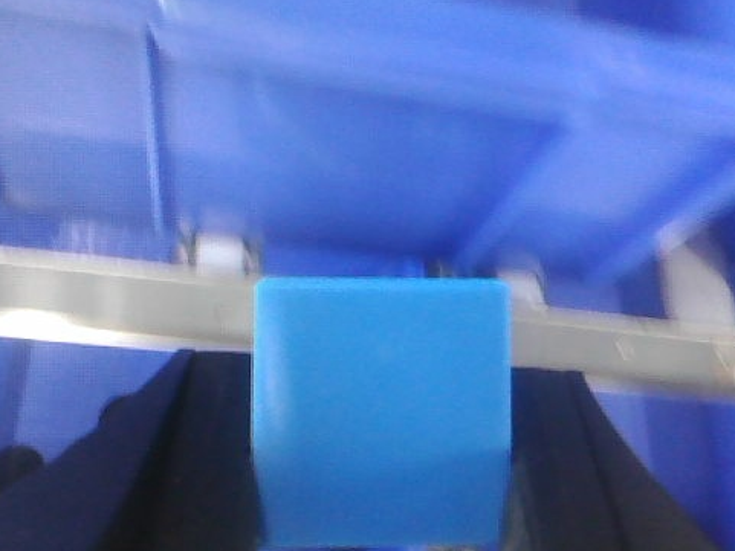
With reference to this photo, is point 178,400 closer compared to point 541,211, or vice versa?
point 178,400

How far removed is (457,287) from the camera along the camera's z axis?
9.8cm

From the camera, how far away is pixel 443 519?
0.333 feet

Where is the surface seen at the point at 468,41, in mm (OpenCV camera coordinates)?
(32, -75, 241)

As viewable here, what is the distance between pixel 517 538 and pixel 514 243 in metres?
0.288

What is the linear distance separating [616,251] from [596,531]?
29.9 centimetres

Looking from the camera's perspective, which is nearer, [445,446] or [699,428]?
[445,446]

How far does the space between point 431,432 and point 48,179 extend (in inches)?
11.63

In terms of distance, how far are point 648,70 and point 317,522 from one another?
7.99 inches

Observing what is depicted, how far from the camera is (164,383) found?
102 mm

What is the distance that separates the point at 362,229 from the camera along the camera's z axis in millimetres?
336

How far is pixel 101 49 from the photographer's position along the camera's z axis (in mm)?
213

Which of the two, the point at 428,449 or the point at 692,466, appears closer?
the point at 428,449

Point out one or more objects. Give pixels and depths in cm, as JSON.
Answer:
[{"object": "blue block", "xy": [382, 417], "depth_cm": 9.7}]

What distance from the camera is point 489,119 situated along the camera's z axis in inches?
9.21

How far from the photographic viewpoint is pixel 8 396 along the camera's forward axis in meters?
0.750

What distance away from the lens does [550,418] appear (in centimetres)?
10.1

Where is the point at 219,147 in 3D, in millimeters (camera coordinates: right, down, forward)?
(-51, -44, 259)
